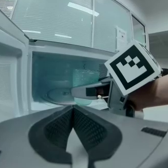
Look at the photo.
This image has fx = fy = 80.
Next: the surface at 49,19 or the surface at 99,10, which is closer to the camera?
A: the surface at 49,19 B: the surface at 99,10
A
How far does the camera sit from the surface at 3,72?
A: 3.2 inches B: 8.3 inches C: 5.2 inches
A
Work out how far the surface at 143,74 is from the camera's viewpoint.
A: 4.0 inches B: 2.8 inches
A
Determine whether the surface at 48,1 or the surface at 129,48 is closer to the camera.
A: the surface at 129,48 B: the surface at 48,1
A
